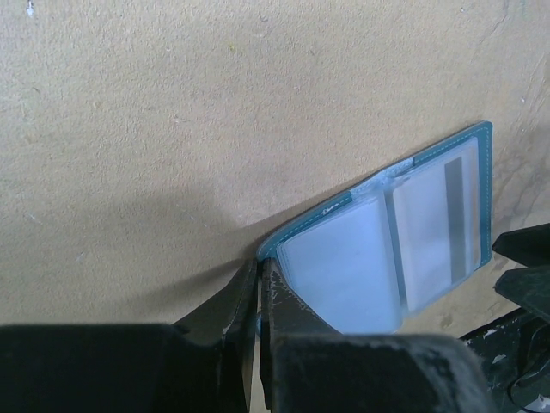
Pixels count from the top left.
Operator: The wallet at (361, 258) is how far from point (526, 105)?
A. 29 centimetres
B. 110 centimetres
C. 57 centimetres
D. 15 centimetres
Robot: D.
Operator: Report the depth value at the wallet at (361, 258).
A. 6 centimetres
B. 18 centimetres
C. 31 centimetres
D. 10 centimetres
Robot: B.
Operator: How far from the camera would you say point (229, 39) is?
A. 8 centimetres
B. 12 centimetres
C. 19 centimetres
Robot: B.
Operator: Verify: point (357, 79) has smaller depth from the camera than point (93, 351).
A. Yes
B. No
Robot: B.
